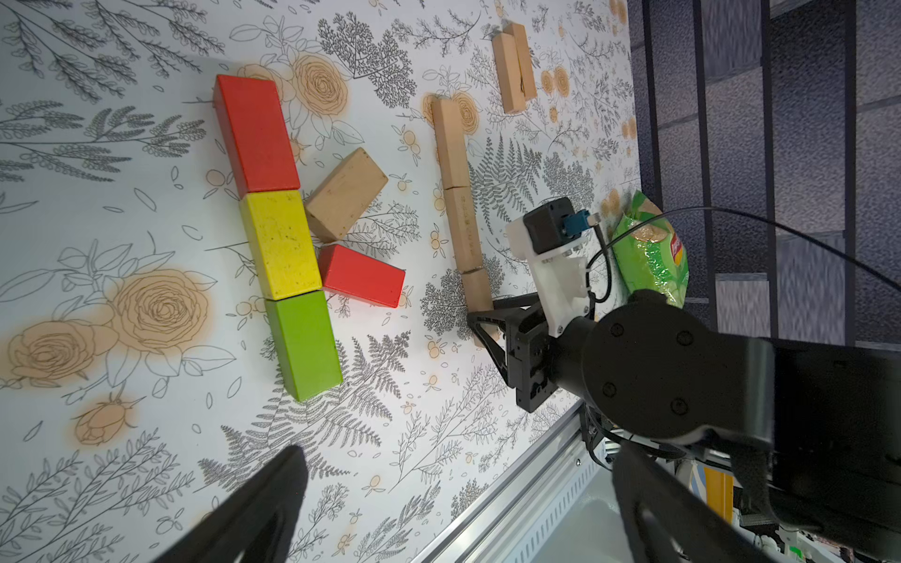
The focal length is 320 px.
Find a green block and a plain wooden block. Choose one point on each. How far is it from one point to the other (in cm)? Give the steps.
Green block: pixel (298, 315), depth ≈ 19.4 cm
Plain wooden block: pixel (355, 182), depth ≈ 21.9 cm
Difference in the image plane ≈ 8.8 cm
Depth difference = 21.9 - 19.4 = 2.5 cm
Straight-line distance = √(difference in the image plane² + depth difference²) = √(8.8² + 2.5²) = 9.1 cm
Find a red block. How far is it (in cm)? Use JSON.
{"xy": [245, 98], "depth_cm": 17.8}
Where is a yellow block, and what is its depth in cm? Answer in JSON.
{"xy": [273, 216], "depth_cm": 18.6}
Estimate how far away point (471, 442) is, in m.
0.330
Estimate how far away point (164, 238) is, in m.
0.177
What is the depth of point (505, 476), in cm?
36.6
